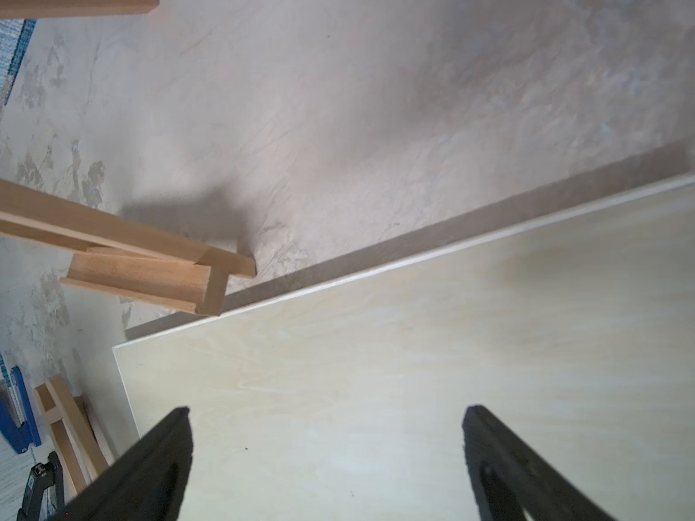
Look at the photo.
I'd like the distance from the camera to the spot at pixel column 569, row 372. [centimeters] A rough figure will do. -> approximately 14 cm
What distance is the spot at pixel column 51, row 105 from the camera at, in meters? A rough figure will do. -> approximately 0.33 m
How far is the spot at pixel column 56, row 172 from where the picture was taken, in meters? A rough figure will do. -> approximately 0.35 m
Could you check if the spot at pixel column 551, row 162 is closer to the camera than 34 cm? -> yes
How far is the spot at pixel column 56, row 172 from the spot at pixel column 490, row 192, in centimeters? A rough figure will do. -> approximately 49 cm
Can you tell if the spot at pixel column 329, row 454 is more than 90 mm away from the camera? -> yes
